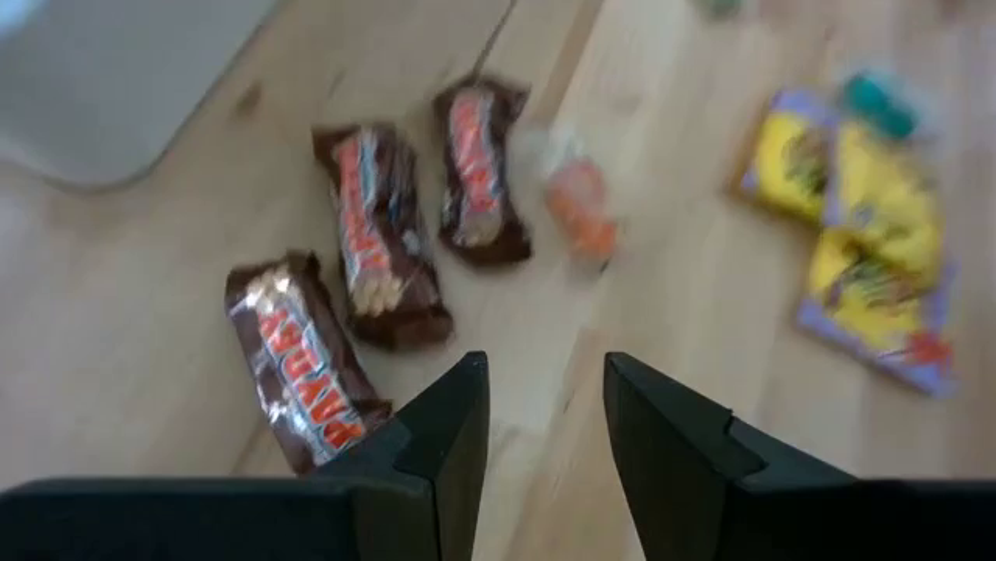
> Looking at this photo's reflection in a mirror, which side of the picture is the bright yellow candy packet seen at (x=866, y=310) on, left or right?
Left.
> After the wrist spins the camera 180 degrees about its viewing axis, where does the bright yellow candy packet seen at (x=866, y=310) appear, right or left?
Left.
